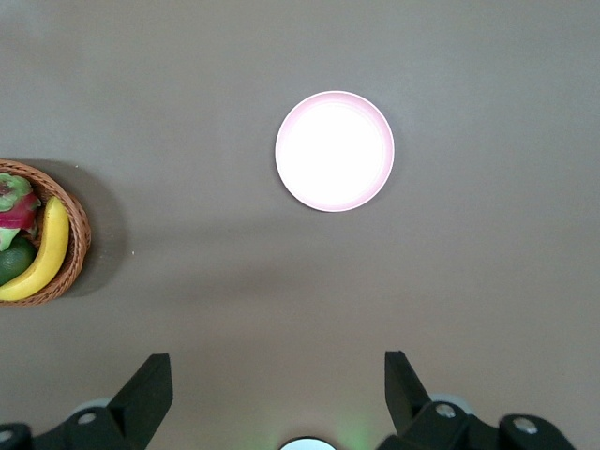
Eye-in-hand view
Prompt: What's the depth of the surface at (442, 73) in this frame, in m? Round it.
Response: 0.59 m

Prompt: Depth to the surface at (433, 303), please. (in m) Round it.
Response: 0.65 m

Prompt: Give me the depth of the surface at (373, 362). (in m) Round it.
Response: 0.67 m

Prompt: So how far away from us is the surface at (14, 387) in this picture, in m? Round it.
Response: 0.70 m

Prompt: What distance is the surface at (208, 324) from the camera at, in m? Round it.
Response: 0.67 m

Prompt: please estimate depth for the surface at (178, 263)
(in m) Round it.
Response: 0.65 m

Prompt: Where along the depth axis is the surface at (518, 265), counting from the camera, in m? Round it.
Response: 0.63 m

